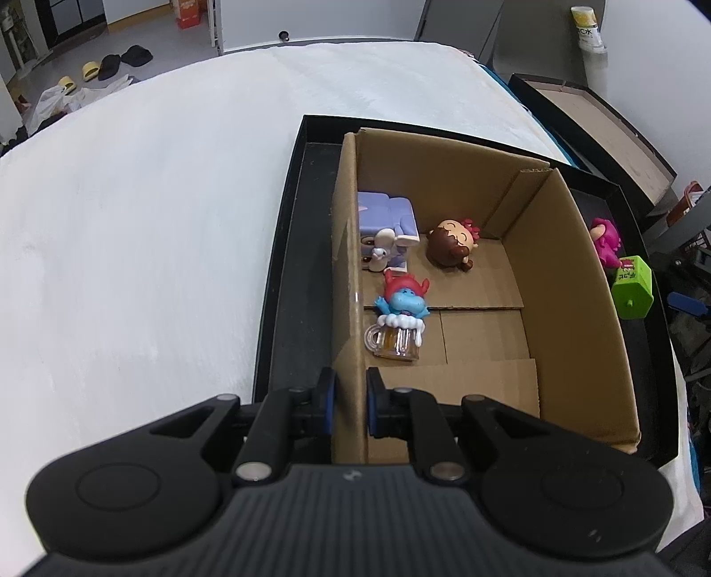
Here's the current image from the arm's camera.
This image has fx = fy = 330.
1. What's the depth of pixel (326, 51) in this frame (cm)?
~41.1 centimeters.
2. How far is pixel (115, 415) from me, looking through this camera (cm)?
~18.8 centimeters.
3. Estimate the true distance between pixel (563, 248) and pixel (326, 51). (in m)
~0.451 meters.
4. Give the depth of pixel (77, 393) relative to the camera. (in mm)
~187 millimeters.
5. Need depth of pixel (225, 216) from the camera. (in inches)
~10.6 inches.
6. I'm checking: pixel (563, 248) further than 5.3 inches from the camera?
Yes.
